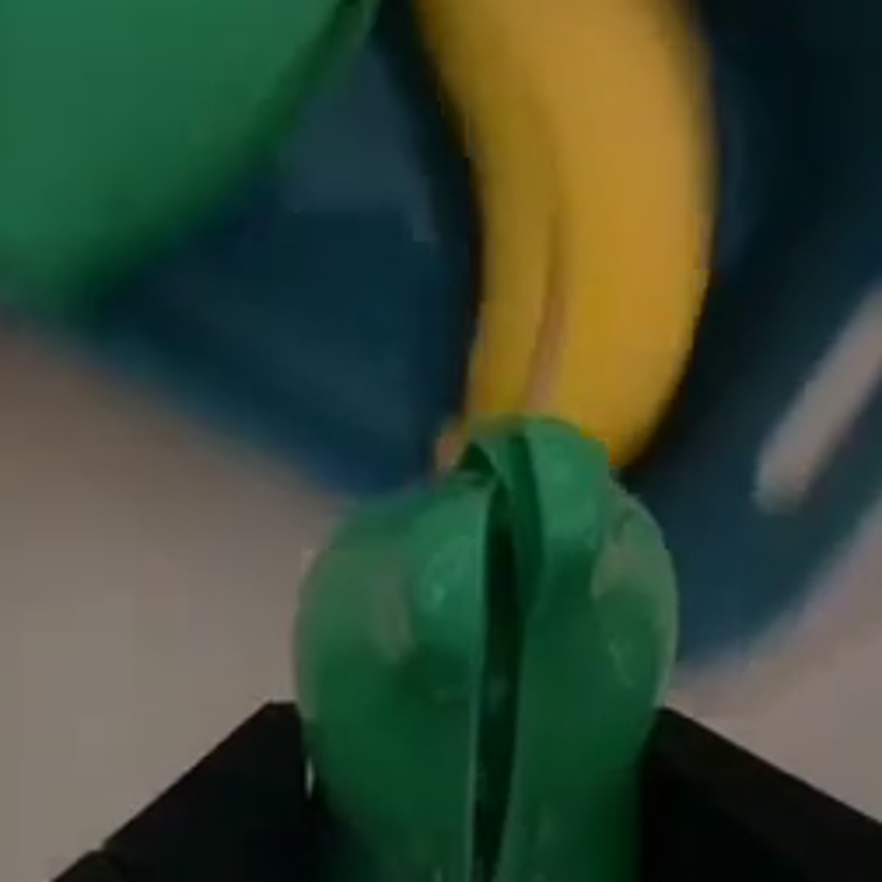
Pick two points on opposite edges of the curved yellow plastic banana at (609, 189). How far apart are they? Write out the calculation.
Actual size ≈ 3.5 cm
Opposite edges: (481, 204), (714, 177)
Apparent size = √((714 - 481)² + (204 - 177)²) = 235 px
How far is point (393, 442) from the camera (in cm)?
19.6
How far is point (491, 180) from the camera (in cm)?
16.6
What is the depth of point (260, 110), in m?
0.14
